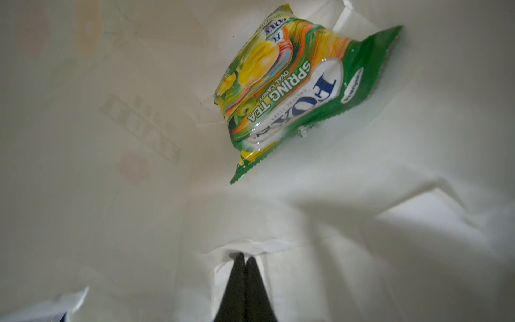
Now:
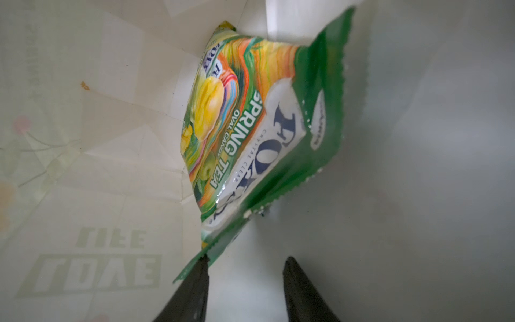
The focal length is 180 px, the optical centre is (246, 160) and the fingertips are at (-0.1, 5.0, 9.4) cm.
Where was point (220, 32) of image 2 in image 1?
[284, 10]
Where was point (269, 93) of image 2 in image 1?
[318, 65]
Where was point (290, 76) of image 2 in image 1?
[339, 57]
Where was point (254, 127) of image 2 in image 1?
[297, 86]
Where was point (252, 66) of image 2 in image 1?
[310, 43]
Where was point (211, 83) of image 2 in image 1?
[269, 46]
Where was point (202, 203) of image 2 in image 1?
[236, 131]
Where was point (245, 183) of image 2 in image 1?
[280, 121]
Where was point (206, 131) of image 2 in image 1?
[252, 81]
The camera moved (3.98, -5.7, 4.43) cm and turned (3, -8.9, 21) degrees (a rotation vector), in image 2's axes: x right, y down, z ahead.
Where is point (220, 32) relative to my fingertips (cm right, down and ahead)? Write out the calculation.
Match in image 1: (284, 10)
Lens distortion: small, but non-square pixels can throw off triangulation
Estimated depth ≈ 16.7 cm
Right of the camera ≈ -2.4 cm
Down from the camera ≈ -11.2 cm
From the fingertips = (right, down, depth) − fingertips = (-2.4, -11.2, 16.7) − (-0.1, 5.0, 9.4) = (-2.3, -16.2, 7.3) cm
Between the fingers? no
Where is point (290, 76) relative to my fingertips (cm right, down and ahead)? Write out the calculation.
Match in image 1: (339, 57)
Lens distortion: small
Corrected for the turn = (339, 57) rotated by (-3, 8.9, -21) degrees = (328, 29)
Parallax in y = 29 − 76 = -47 px
Pixels from centre = 29 − 160 = -131 px
Depth = (focal length × move down − pixels from centre × move ahead) ÷ parallax = (180 × (-5.7) − (-131) × 4.43) ÷ (-47) = (-1026 − (-580.33)) ÷ (-47) = -445.67 ÷ (-47) = 9.5 cm
Right of the camera ≈ 2.3 cm
Down from the camera ≈ -4.2 cm
From the fingertips = (right, down, depth) − fingertips = (2.3, -4.2, 9.5) − (-0.1, 5.0, 9.4) = (2.4, -9.2, 0.1) cm
Between the fingers? no
